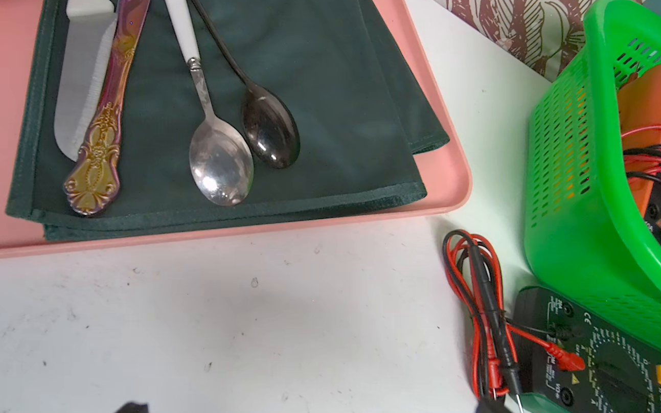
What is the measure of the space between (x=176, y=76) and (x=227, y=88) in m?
0.033

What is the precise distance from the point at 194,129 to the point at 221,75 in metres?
0.047

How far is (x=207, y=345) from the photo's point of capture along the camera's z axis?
176 millimetres

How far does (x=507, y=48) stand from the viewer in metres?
0.447

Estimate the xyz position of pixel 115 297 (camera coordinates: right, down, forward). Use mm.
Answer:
(-111, 44, 169)

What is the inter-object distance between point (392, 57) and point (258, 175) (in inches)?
6.58

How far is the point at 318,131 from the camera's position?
0.814 feet

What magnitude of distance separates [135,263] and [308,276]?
97mm

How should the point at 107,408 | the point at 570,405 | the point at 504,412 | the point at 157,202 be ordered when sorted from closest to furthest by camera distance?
the point at 504,412
the point at 107,408
the point at 157,202
the point at 570,405

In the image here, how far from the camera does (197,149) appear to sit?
0.664ft

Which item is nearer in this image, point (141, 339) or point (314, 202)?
point (141, 339)

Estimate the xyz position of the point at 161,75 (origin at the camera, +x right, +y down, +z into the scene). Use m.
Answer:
(-0.110, -0.079, 0.221)

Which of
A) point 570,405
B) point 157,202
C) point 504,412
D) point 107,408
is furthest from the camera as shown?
point 570,405

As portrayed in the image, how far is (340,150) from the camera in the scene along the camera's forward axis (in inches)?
9.78

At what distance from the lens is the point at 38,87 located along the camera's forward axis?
0.187 m

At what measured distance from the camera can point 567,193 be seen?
0.249m

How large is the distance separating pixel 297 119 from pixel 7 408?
211 millimetres

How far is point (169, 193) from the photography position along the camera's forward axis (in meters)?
0.195

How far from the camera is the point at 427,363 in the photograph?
0.715ft

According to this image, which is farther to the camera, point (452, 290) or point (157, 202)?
point (452, 290)

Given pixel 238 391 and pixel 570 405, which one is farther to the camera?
pixel 570 405

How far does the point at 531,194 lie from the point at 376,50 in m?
0.173

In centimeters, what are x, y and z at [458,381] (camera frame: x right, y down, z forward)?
(8.1, 10.5, 22.1)
